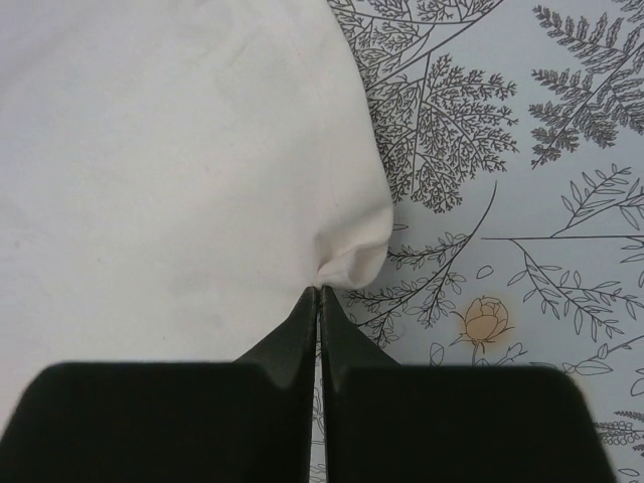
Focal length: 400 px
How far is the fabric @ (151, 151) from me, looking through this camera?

The fabric @ (151, 151) is at a depth of 0.188 m.

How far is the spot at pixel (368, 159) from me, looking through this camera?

The spot at pixel (368, 159) is at a depth of 0.157 m.

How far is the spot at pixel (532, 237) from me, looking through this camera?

The spot at pixel (532, 237) is at a depth of 0.149 m.

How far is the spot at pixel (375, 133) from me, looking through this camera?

The spot at pixel (375, 133) is at a depth of 0.158 m.

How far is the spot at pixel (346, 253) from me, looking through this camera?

The spot at pixel (346, 253) is at a depth of 0.165 m.

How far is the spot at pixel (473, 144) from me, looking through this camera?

The spot at pixel (473, 144) is at a depth of 0.149 m.

